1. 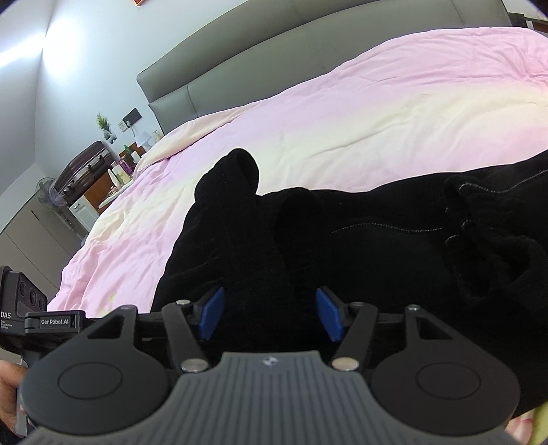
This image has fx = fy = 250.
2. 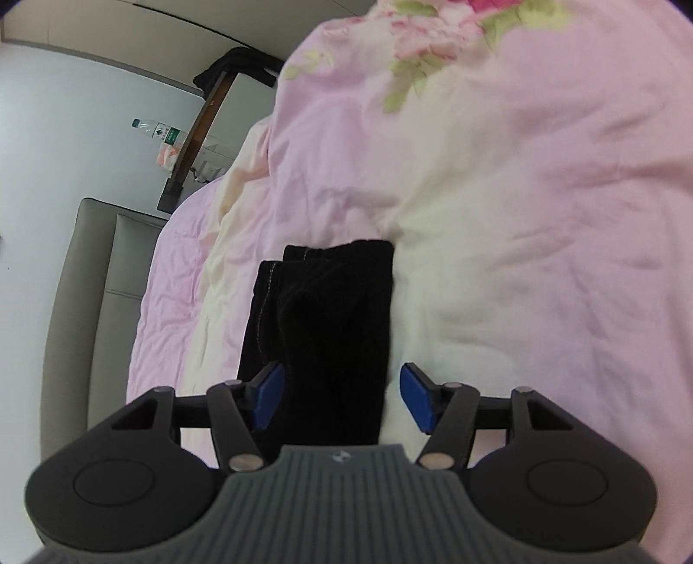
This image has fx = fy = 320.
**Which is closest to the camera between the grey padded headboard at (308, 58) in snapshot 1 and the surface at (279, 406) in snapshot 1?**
the surface at (279, 406) in snapshot 1

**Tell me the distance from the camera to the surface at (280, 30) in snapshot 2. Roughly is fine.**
41 in

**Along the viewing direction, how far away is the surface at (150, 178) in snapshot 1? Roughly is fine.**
32 in

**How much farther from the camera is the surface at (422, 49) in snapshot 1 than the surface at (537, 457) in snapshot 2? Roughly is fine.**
15 in

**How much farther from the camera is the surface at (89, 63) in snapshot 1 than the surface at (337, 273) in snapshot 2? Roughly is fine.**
40 in

